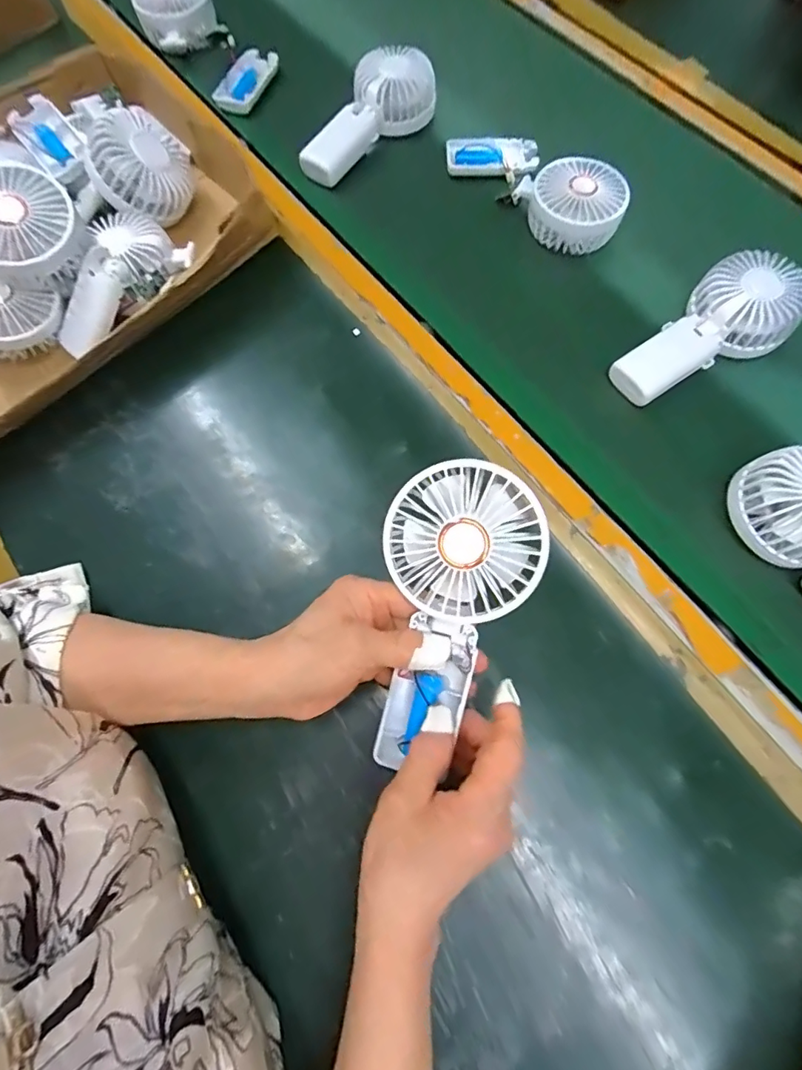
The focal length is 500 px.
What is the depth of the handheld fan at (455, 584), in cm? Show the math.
Opposite edges: (467, 458), (455, 735)
Real span ≈ 15.9 cm
Span in pixels = √((467 - 455)² + (735 - 458)²) = 277 px
Distance from the camera = focal length × real span / span in pixels = 500 × 15.9 / 277 = 28.7 cm
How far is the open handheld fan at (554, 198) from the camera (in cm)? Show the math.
Opposite edges: (445, 158), (625, 214)
Real span ≈ 18.6 cm
Span in pixels = √((625 - 445)² + (214 - 158)²) = 189 px
Distance from the camera = focal length × real span / span in pixels = 500 × 18.6 / 189 = 49.2 cm
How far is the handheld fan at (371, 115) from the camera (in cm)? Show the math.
Opposite edges: (417, 48), (326, 188)
Real span ≈ 17.4 cm
Span in pixels = √((417 - 326)² + (188 - 48)²) = 167 px
Distance from the camera = focal length × real span / span in pixels = 500 × 17.4 / 167 = 52.1 cm
